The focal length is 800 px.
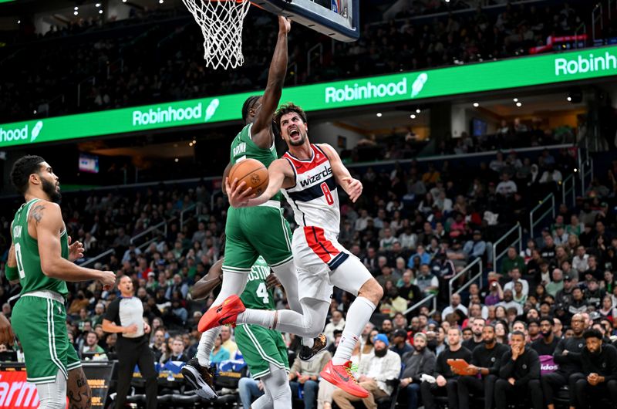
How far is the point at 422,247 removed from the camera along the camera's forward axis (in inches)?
725

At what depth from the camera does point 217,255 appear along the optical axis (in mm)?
21594

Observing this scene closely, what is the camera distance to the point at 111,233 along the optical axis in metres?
26.6

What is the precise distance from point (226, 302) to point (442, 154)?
745 inches

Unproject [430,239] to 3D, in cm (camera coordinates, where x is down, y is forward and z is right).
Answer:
(85, 1944, 296)

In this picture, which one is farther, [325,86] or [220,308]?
[325,86]

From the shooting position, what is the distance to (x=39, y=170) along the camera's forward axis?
6.39m

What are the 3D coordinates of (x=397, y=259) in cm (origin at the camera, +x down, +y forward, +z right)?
(123, 1794, 199)

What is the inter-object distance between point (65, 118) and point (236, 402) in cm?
1367

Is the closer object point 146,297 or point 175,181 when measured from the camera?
point 146,297

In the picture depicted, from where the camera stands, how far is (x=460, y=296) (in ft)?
58.5

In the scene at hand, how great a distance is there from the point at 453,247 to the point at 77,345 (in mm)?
8921

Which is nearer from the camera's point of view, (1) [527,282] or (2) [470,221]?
(1) [527,282]

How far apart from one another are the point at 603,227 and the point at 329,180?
12.0m

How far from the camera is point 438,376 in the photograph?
12961 millimetres

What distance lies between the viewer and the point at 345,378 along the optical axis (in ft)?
20.5

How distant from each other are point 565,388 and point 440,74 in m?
9.93

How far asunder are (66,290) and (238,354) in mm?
8088

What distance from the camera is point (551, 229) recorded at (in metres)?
19.0

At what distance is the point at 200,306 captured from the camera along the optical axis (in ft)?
65.6

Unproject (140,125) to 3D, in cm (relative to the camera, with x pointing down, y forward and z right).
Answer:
(-231, 2345, -490)

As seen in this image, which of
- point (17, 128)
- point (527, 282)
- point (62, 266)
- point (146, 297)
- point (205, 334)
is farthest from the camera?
point (17, 128)

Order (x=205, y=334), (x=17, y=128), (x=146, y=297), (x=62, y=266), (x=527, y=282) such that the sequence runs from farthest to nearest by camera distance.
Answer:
(x=17, y=128), (x=146, y=297), (x=527, y=282), (x=205, y=334), (x=62, y=266)
